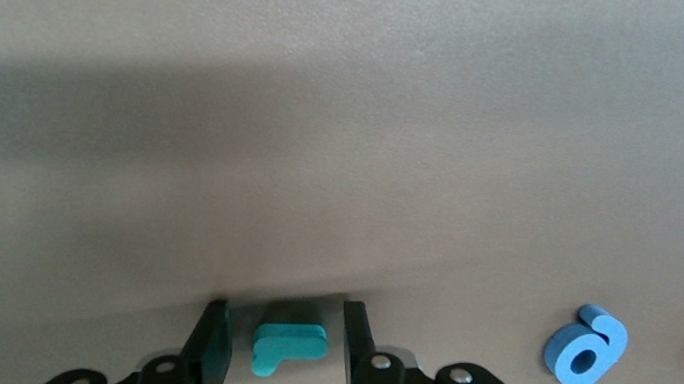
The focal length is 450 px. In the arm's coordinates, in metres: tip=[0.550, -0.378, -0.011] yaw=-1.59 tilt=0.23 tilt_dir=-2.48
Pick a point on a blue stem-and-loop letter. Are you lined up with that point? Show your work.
Blue stem-and-loop letter: pixel (585, 348)
Spot straight below the gripper: (287, 328)
Gap right in the image ≈ 0.116 m
Gap up in the image ≈ -0.017 m
Image right, in the arm's axes = (cos(yaw), sin(yaw)) = (cos(-1.59), sin(-1.59)) = (-0.019, -1.000)
Image up, in the arm's axes = (-sin(yaw), cos(yaw)) = (1.000, -0.019)
Move = gap right × image right + gap up × image up = 0.116 × (-0.019, -1.000) + (-0.017) × (1.000, -0.019) = (-0.019, -0.116) m
Target = tip + move = (0.550, -0.378) + (-0.019, -0.116) = (0.531, -0.494) m
Distance to move = √((-0.019)² + (-0.116)²) = 0.118 m
Lined up (within 0.02 m)? 0.118 ≥ 0.02, so no
